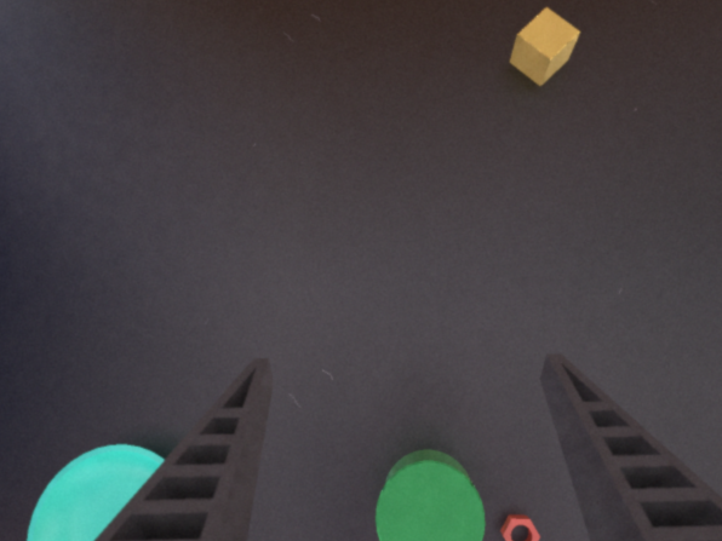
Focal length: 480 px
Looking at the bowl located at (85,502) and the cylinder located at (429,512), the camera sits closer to the cylinder.
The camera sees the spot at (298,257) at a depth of 0.299 m.
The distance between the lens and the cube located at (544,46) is 0.284 m.
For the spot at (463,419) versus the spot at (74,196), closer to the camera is the spot at (463,419).
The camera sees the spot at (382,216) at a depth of 0.299 m.
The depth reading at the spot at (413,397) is 0.270 m.
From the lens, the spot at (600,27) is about 0.312 m away.
